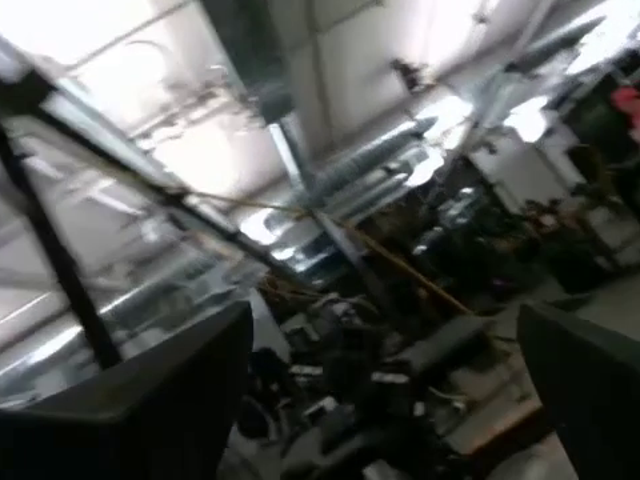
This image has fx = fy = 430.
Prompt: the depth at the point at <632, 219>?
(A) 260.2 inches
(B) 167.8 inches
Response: (B)

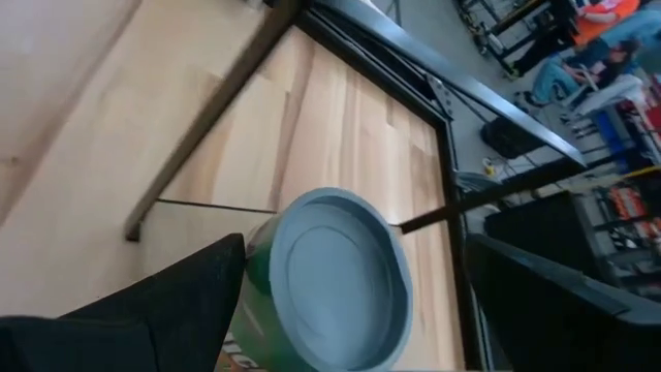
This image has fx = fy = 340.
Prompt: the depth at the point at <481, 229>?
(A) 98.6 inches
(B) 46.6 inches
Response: (A)

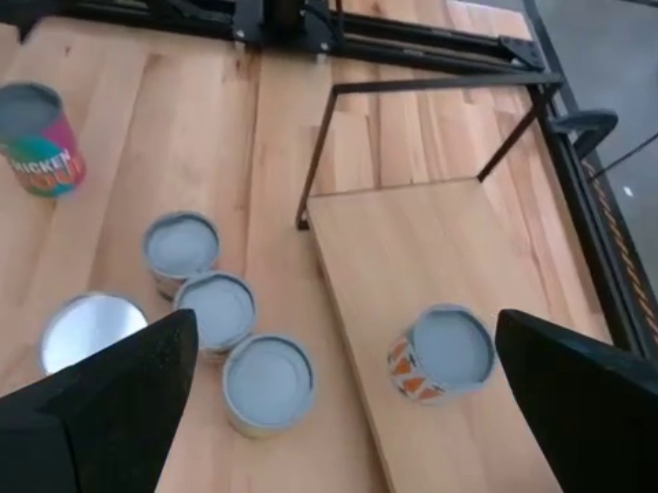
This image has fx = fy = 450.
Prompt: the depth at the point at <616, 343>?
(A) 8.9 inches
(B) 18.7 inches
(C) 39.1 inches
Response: (B)

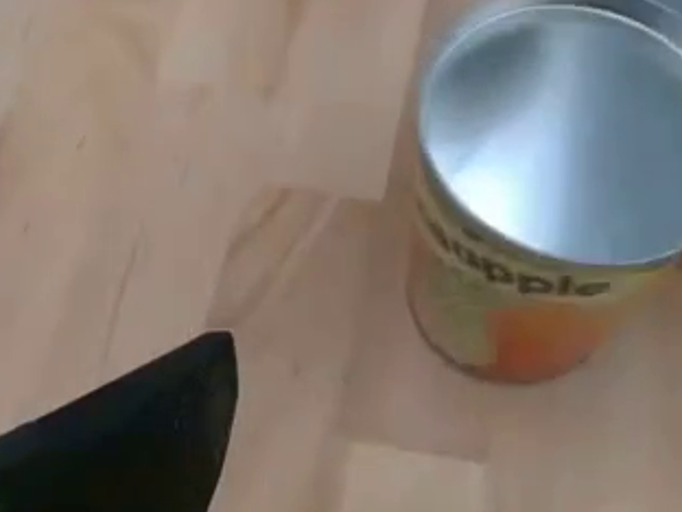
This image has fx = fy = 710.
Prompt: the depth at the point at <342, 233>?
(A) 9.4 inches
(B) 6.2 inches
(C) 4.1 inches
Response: (A)

